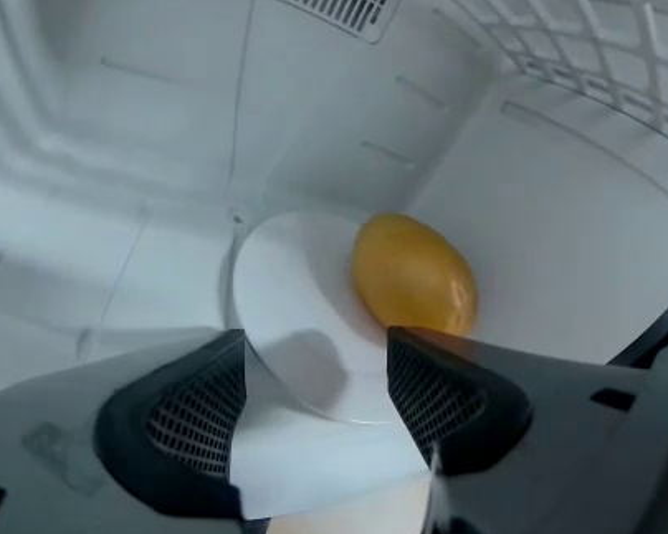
Which is closer: point (x=351, y=409), point (x=534, y=263)? Answer in JSON. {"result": "point (x=351, y=409)"}
Of the two, point (x=528, y=96) and point (x=237, y=61), which one is farther back? Answer in JSON. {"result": "point (x=528, y=96)"}
How far from the camera would you say point (x=346, y=48) is (m)? Answer in JSON. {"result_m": 0.130}
Could you estimate how far point (x=184, y=138) is from the camera (m)? Answer in JSON. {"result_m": 0.141}
Give the depth of point (x=419, y=68) relative to the camera. Measure in m. Answer in JSON. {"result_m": 0.151}
